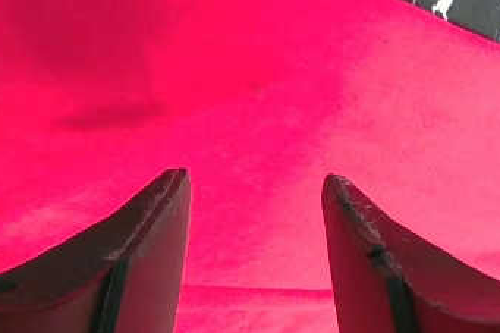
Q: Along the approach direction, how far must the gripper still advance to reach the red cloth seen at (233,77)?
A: roughly 3.0 cm
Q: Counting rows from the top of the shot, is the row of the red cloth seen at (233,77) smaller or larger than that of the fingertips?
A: smaller
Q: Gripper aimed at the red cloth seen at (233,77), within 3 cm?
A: yes
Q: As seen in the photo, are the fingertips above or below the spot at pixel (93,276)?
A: above
